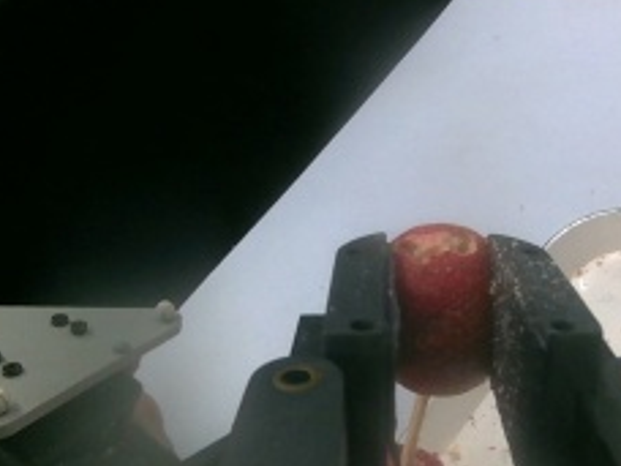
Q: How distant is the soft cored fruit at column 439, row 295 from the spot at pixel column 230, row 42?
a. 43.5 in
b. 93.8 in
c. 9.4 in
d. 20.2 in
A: a
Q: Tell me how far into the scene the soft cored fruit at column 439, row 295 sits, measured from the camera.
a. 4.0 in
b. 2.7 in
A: a
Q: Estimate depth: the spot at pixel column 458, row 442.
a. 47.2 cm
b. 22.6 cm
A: b
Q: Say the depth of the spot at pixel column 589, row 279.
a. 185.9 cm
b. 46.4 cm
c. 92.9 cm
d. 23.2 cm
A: d
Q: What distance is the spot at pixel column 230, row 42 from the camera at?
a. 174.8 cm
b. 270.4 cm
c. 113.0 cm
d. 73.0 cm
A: c
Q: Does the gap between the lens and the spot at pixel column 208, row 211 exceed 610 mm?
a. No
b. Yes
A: b
